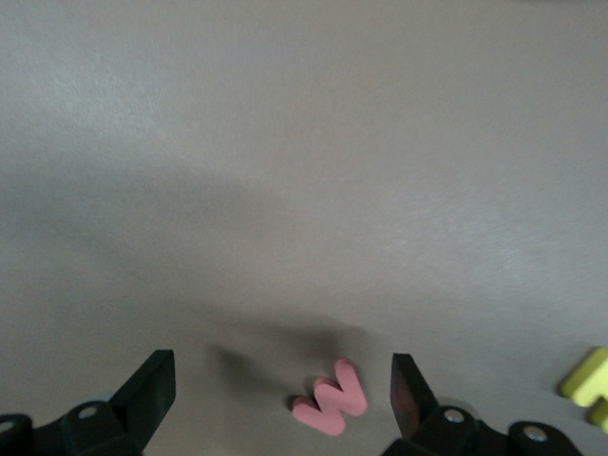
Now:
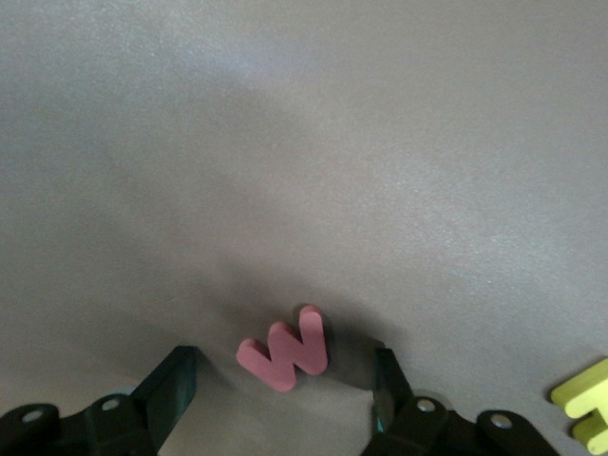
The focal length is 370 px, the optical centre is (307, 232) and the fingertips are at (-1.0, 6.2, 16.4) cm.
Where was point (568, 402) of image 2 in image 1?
[577, 394]
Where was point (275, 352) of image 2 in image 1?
[323, 404]
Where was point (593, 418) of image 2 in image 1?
[603, 403]
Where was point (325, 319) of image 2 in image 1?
[356, 368]
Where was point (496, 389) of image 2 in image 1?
[512, 395]
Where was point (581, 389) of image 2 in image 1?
[584, 380]
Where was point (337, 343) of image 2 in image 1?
[370, 384]
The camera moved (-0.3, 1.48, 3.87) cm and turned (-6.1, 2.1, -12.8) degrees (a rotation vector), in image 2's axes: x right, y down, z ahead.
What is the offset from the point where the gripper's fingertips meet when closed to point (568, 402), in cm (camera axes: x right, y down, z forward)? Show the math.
In image 1: (577, 394)
Lens distortion: small
Without the rotation = (577, 394) rotated by (6.1, -2.1, 12.8) degrees = (510, 396)
Disparity in x = 510 − 568 = -58 px
Pixels from centre = 510 − 307 = 203 px
Depth = (focal length × move right − pixels from centre × move ahead) / disparity = (370 × (-0.3) − 203 × 3.87) / (-58) = (-111 − 785.61) / (-58) = -896.61 / (-58) = 15.5 cm
Right of the camera ≈ 11.1 cm
Down from the camera ≈ 7.2 cm
From the fingertips = (right, down, depth) − fingertips = (11.1, 7.2, 15.5) − (-1.0, 6.2, 16.4) = (12.1, 1.0, -0.9) cm
Would the fingertips close on that exact spot? no
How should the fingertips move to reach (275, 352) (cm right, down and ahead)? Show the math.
In image 1: (323, 404)
Lens distortion: small
Without the rotation = (323, 404) rotated by (6.1, -2.1, 12.8) degrees = (276, 356)
Disparity in y = 356 − 352 = 4 px, too small to triangulate
Depth ≈ 14.3 cm
Right of the camera = (x − centre x) × depth / focal length = (275 − 307) × 14.3 / 370 = -1.2 cm
Down from the camera = (y − centre y) × depth / focal length = (352 − 232) × 14.3 / 370 = 4.6 cm
From the fingertips = (right, down, depth) − fingertips = (-1.2, 4.6, 14.3) − (-1.0, 6.2, 16.4) = (-0.2, -1.6, -2.1) cm
Would the fingertips close on that exact spot? maybe
